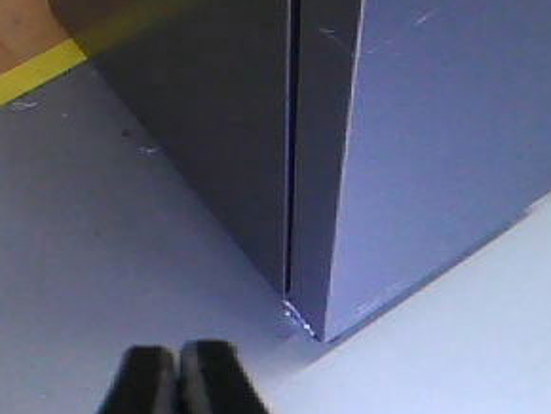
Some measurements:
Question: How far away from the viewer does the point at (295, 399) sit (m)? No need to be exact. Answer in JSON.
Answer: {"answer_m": 1.07}

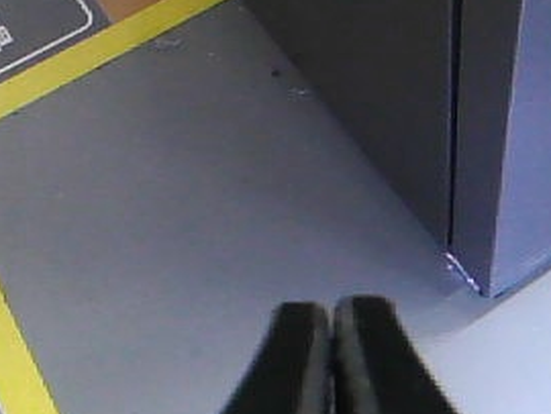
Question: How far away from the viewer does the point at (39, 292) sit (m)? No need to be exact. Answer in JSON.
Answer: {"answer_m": 1.15}

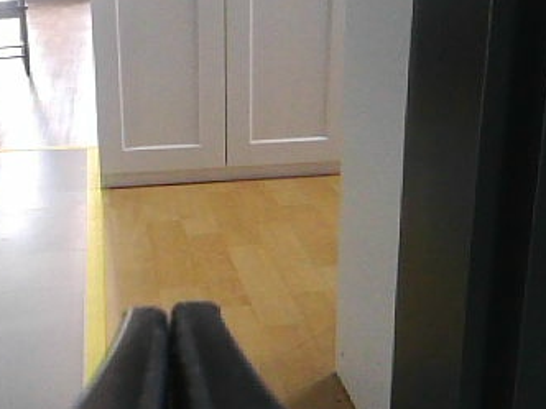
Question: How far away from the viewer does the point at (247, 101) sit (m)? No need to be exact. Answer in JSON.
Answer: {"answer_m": 2.51}

